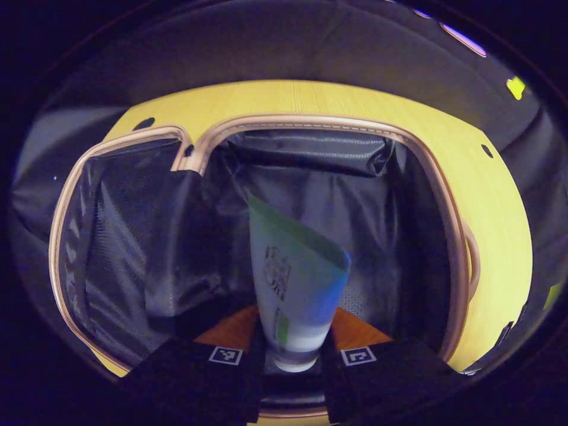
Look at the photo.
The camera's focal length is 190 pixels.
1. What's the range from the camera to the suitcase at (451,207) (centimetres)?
11.0 centimetres or so.
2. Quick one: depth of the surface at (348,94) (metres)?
Looks like 0.291 metres.
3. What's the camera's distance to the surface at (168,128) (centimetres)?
Looks like 16.3 centimetres.
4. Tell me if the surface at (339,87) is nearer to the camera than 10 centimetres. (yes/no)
No
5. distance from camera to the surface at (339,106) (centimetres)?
About 27.2 centimetres.
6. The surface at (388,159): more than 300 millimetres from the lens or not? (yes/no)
No
